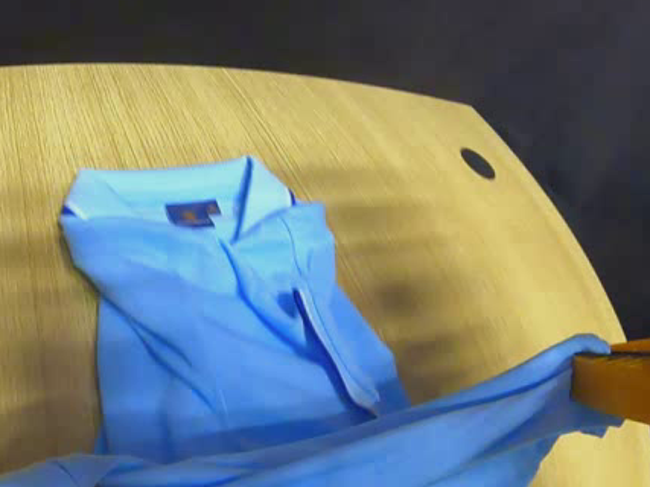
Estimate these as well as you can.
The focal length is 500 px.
Which one's further back, the surface at x=363, y=394 or the surface at x=152, y=148? Return JSON.
Answer:
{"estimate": "surface at x=152, y=148"}
Give me the depth of the surface at x=133, y=163. Answer in m. Return JSON.
Answer:
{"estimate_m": 0.37}
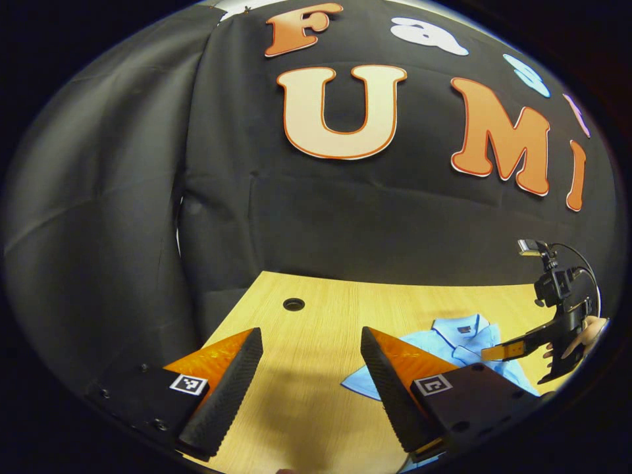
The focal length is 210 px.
Which one's further back, the black cloth wall seen at x=351, y=224 or the surface at x=427, y=338? Return JSON.
Answer:
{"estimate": "black cloth wall seen at x=351, y=224"}
Give me the depth of the surface at x=483, y=193. Answer in m. Return JSON.
Answer:
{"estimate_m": 0.40}
